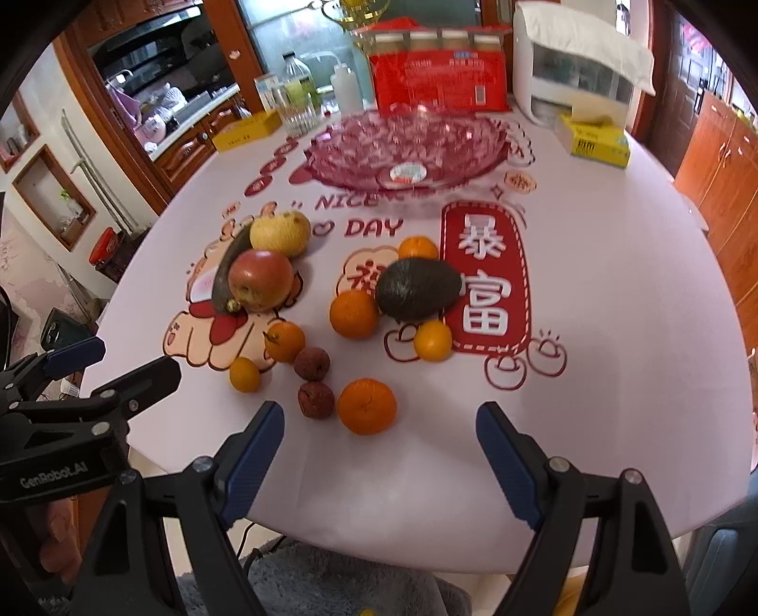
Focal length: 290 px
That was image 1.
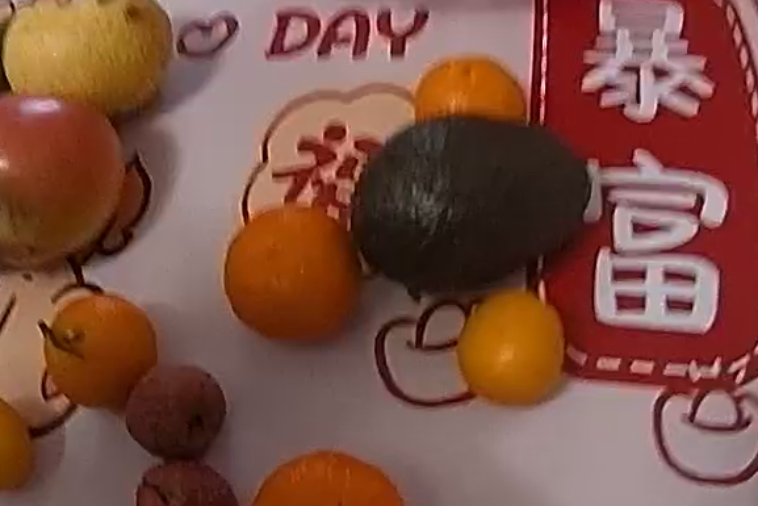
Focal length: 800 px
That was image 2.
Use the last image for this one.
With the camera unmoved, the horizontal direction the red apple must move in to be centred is right.
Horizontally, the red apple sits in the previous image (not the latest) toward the left.
